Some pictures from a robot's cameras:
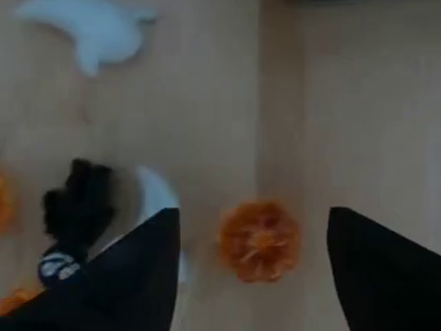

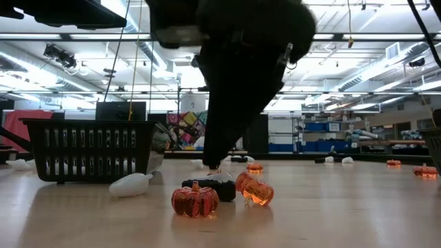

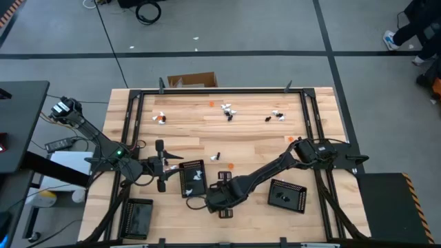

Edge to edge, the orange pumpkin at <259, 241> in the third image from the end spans 23 millimetres.
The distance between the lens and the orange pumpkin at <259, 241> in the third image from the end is 124 millimetres.
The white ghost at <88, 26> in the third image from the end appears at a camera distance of 122 millimetres.
